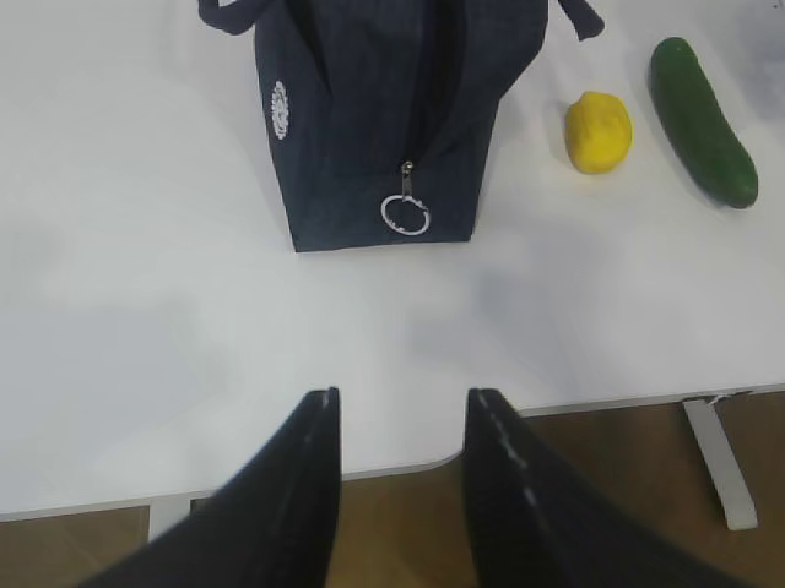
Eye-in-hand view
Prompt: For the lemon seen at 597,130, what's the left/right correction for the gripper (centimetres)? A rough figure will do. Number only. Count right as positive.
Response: +15

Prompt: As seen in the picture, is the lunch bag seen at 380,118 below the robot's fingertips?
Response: No

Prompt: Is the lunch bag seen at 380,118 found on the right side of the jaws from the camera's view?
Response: No

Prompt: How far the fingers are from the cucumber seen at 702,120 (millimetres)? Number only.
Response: 432

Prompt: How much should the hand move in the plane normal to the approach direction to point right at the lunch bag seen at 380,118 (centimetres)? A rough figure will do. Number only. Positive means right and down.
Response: [-1, -4]

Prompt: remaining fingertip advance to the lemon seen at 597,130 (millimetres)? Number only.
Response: 359

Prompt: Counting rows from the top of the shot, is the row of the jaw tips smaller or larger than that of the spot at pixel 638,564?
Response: Smaller

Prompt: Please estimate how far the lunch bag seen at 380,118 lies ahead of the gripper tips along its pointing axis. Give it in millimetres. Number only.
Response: 221

